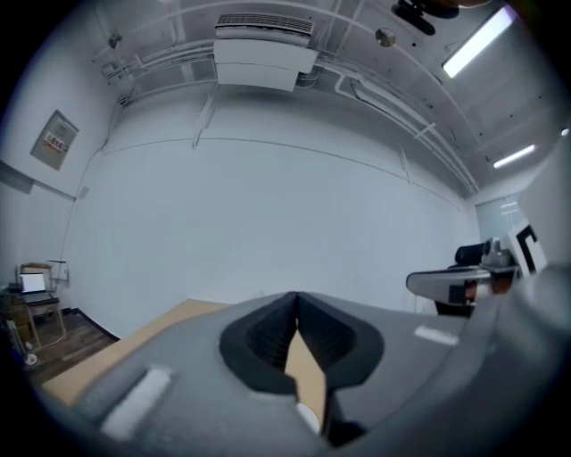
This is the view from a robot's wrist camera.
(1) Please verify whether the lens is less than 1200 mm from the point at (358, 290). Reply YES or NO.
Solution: YES
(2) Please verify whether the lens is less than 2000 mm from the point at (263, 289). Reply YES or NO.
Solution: YES
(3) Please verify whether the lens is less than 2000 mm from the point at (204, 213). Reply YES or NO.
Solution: YES
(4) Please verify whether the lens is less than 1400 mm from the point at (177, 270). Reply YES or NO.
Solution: YES
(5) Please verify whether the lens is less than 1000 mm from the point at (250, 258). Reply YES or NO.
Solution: YES
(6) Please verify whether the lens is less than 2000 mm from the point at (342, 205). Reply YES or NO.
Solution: YES
